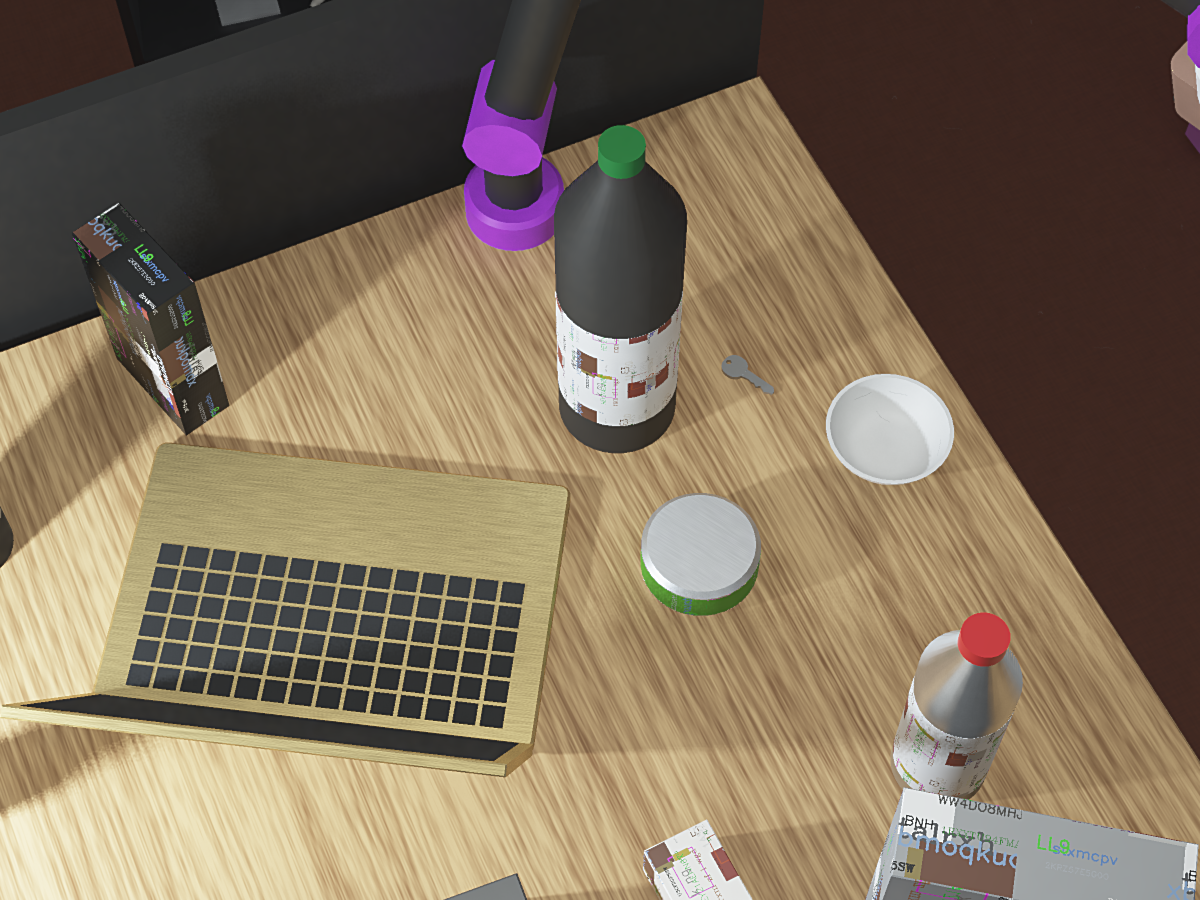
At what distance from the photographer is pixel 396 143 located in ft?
5.483

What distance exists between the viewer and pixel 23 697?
1.487 m

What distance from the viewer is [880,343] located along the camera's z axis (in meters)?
1.636

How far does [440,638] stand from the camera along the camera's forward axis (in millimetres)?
1496

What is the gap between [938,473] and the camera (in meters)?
1.579

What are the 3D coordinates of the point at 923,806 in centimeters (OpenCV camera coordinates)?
(18.5, 20.4, 122.4)

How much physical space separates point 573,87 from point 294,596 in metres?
0.482

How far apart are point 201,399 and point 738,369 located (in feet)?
1.316

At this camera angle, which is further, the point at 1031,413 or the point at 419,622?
the point at 1031,413

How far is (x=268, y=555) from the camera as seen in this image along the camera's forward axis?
1529mm

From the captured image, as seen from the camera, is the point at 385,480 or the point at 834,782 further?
the point at 385,480

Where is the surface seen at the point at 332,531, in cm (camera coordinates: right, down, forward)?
(-19.2, 5.9, 154.0)

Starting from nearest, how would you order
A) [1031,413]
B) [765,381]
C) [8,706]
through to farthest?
1. [8,706]
2. [765,381]
3. [1031,413]

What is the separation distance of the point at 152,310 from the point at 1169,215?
1727 millimetres

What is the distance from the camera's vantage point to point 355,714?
1468 mm

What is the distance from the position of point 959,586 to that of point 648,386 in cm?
26.5

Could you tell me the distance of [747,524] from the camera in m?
1.517
